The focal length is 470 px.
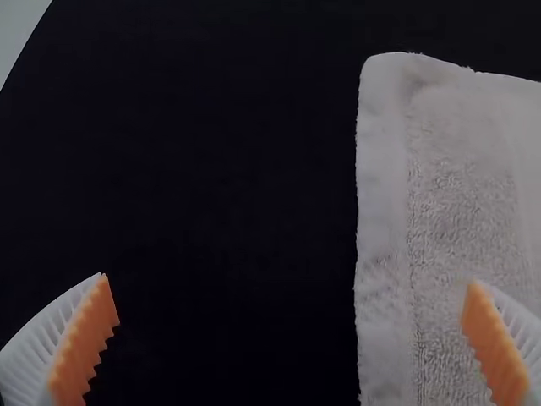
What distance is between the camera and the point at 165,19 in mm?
229

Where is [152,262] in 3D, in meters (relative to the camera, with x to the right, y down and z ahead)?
(-0.049, 0.018, 0.158)

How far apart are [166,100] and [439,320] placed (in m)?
0.145

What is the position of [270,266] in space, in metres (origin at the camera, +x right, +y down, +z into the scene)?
(-0.007, 0.018, 0.156)

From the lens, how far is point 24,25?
0.823ft

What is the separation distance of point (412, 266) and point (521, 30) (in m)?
0.166

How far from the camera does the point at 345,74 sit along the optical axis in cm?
19.8

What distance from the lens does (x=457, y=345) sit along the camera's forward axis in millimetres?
137

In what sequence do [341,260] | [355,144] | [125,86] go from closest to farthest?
[341,260], [355,144], [125,86]

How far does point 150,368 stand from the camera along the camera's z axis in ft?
0.458

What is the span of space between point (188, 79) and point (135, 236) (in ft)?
0.264

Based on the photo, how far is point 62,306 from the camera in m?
0.099

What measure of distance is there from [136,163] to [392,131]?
10.4 cm

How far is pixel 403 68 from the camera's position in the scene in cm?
19.8

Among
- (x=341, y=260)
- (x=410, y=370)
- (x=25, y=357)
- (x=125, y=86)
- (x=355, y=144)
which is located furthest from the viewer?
(x=125, y=86)

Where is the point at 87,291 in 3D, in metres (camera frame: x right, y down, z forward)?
(-0.052, 0.020, 0.107)

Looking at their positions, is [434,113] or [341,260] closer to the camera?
[341,260]

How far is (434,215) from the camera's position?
0.160 m

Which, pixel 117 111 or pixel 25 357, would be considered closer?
pixel 25 357

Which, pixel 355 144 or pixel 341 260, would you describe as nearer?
pixel 341 260

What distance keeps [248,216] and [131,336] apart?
0.196 ft

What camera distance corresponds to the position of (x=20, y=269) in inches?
6.25
